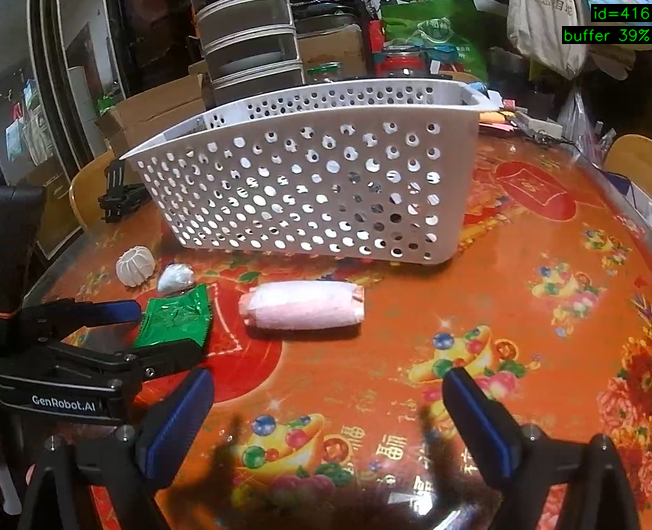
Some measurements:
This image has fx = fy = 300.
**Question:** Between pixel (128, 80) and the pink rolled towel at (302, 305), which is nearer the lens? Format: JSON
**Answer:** {"estimate": "pink rolled towel at (302, 305)"}

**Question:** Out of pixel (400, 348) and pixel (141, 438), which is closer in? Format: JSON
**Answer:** {"estimate": "pixel (141, 438)"}

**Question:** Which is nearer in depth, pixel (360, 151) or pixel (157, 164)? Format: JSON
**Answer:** {"estimate": "pixel (360, 151)"}

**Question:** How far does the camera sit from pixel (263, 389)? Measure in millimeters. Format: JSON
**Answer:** {"estimate_mm": 160}

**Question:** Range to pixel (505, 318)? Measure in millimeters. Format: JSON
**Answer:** {"estimate_mm": 168}

